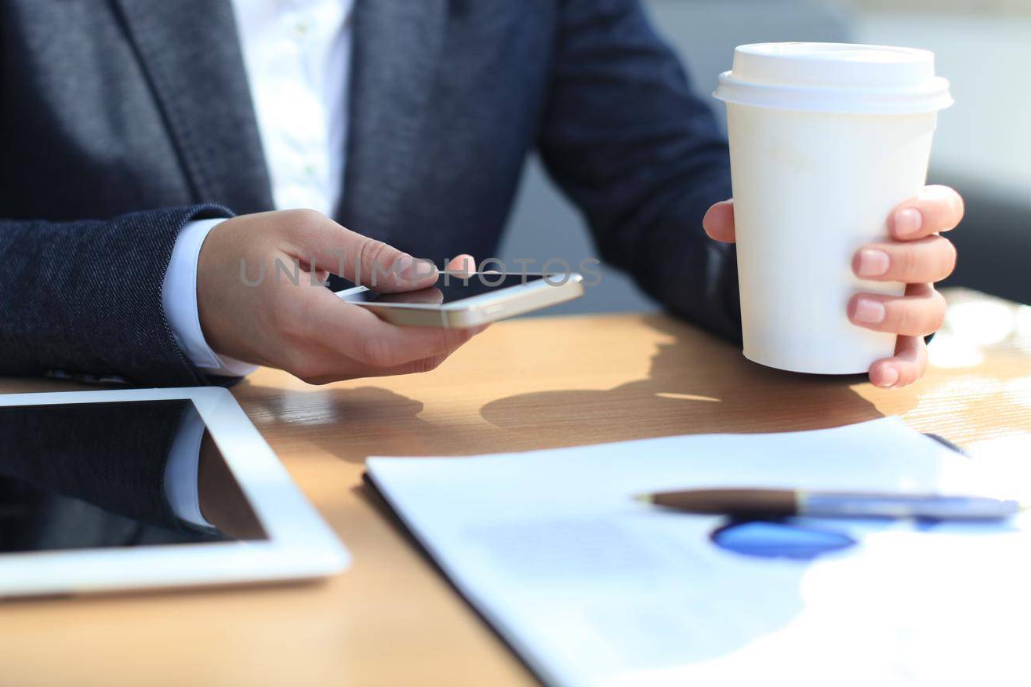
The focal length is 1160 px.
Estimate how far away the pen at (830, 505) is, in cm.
42.6
